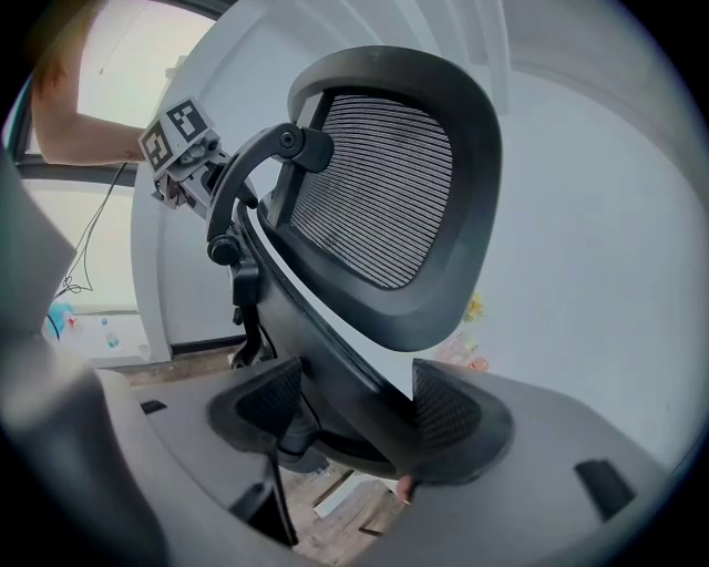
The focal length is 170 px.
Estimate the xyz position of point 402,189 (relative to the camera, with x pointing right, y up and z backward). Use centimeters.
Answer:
(3.1, 6.0, -9.9)

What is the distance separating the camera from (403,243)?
0.10 metres

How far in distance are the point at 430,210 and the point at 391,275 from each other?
47 millimetres

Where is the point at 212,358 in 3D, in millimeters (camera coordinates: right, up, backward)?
(-973, -522, -871)

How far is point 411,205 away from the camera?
3.86 inches

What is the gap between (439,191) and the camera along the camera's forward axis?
0.09m

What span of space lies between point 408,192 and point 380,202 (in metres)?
0.02

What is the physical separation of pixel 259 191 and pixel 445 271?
0.74m

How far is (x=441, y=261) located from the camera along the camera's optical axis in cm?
9.0

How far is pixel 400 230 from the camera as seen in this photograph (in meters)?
0.10

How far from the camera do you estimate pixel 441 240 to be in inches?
3.54

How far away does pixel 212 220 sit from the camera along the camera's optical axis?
101 mm

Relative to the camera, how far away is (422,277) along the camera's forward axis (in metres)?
0.10

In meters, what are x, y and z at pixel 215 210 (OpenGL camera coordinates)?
(-0.107, 0.054, -0.100)

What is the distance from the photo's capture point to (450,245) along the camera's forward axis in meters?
0.09
